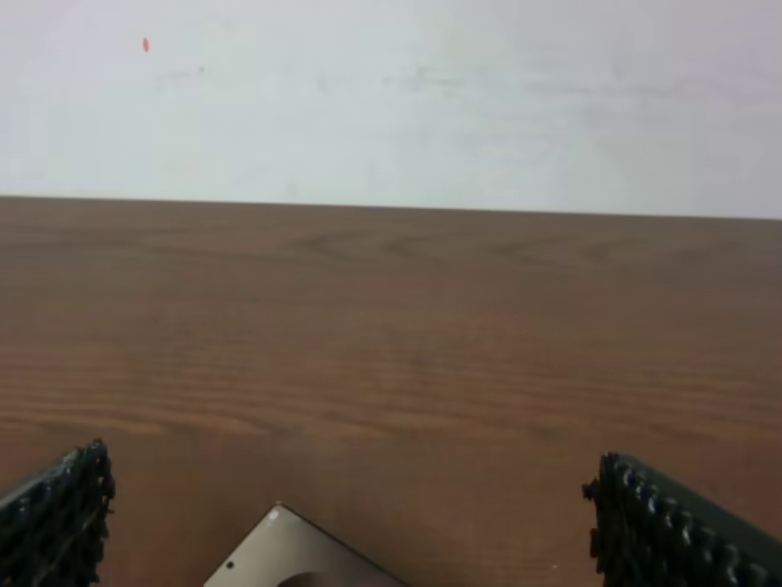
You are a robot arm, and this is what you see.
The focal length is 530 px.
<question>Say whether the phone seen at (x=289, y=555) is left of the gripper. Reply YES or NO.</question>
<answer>YES</answer>
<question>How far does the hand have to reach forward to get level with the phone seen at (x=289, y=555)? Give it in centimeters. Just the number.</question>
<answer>9.6</answer>
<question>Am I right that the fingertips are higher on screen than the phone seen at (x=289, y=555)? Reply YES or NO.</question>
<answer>YES</answer>
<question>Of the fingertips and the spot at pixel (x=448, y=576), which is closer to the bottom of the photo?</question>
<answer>the spot at pixel (x=448, y=576)</answer>
